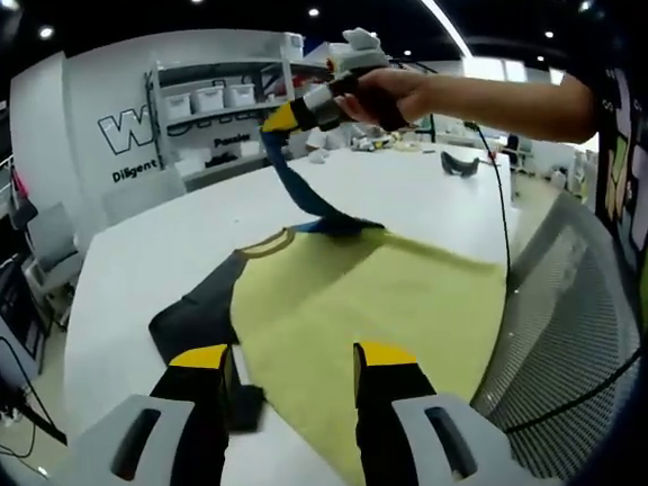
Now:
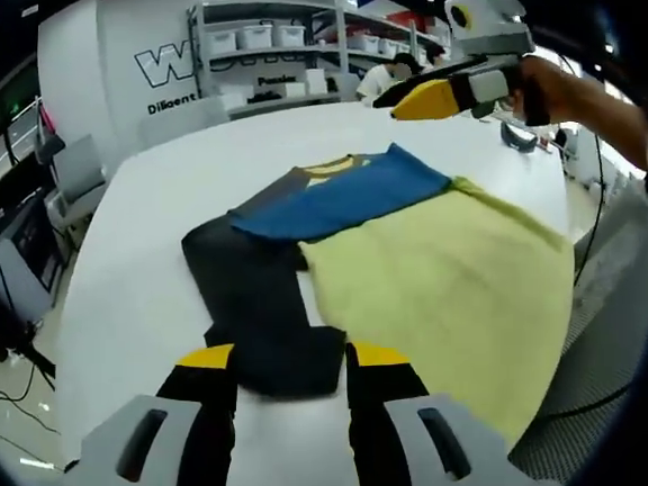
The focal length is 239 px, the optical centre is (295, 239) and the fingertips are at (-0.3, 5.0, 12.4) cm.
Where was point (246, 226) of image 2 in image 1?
[198, 312]
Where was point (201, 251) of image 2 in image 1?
[167, 336]
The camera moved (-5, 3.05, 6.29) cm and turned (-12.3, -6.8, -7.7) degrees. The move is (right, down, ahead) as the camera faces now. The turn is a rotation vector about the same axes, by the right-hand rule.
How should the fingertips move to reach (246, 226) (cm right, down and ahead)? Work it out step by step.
In image 1: (198, 312)
Lens distortion: too large to triangulate
Depth by eye ≈ 25.9 cm
Right of the camera = (x − centre x) × depth ÷ focal length = (246 − 295) × 25.9 ÷ 239 = -5.3 cm
Down from the camera = (y − centre y) × depth ÷ focal length = (226 − 239) × 25.9 ÷ 239 = -1.4 cm
From the fingertips = (right, down, depth) − fingertips = (-5.3, -1.4, 25.9) − (-0.3, 5.0, 12.4) = (-5.0, -6.4, 13.5) cm
Between the fingers? no
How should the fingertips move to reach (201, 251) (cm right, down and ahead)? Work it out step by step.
In image 1: (167, 336)
Lens distortion: too large to triangulate
Depth by eye ≈ 22.4 cm
Right of the camera ≈ -9.3 cm
Down from the camera ≈ 1.2 cm
From the fingertips = (right, down, depth) − fingertips = (-9.3, 1.2, 22.4) − (-0.3, 5.0, 12.4) = (-9.0, -3.8, 10.0) cm
Between the fingers? no
